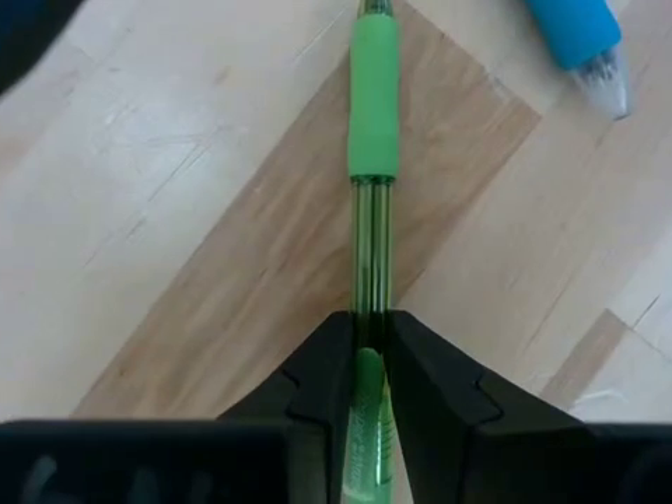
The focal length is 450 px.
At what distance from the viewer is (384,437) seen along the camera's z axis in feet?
0.29

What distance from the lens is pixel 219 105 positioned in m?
0.08

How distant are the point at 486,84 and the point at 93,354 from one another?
0.09 meters

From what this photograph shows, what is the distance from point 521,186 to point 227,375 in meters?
0.07

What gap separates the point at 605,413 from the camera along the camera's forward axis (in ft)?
0.29

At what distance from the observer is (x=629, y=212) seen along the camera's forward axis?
0.09 metres

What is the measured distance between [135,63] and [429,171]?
59mm

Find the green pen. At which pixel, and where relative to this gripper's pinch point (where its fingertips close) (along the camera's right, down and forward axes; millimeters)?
(371, 210), offset (-2, -28, -27)

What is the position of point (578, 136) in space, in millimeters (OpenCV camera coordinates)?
(48, -23, 90)

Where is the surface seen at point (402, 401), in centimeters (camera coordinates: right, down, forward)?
(1.3, 2.9, 8.9)

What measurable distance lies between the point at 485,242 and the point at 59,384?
9.2 cm

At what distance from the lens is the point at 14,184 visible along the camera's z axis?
8.7 cm

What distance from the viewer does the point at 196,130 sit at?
0.08 metres

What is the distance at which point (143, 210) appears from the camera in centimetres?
8.6

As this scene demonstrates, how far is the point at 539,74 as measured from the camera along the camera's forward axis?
8.8 centimetres
